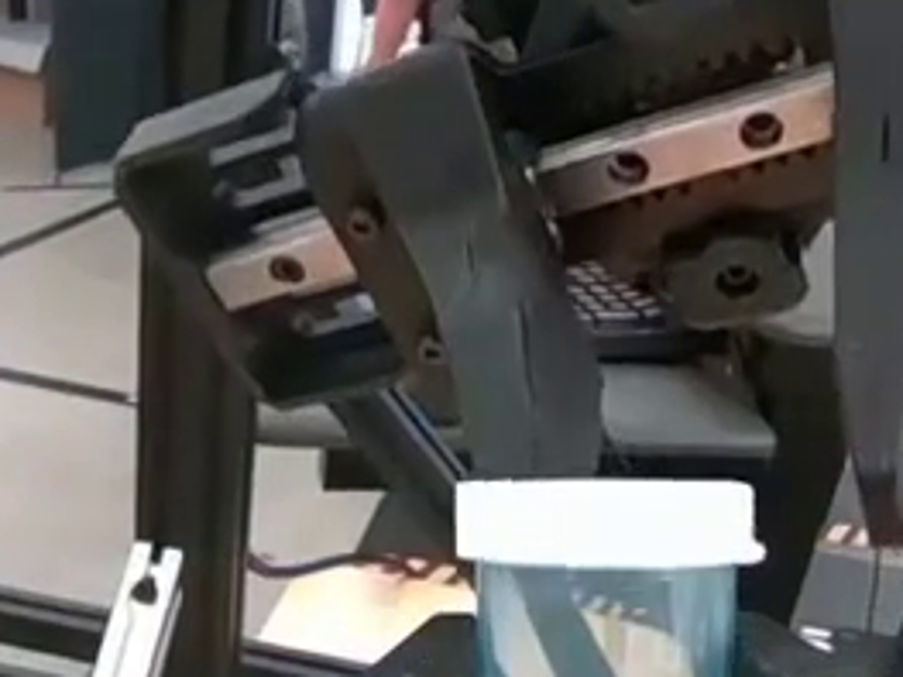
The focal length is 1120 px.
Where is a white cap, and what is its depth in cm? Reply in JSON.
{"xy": [547, 524], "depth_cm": 9.4}
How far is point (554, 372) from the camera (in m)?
0.14
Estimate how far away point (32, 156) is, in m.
4.64
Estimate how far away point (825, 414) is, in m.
0.75
